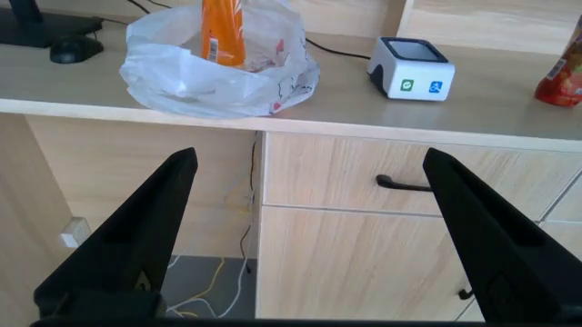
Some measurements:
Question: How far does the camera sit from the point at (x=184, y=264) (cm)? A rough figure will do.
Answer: 121 centimeters

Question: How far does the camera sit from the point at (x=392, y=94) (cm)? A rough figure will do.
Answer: 44 centimeters

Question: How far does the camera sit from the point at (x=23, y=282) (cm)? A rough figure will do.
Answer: 93 centimeters

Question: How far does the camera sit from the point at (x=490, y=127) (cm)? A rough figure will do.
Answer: 40 centimeters

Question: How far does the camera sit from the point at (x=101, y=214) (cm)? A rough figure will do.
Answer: 116 centimeters

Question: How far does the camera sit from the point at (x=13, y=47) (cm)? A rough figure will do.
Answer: 50 centimeters

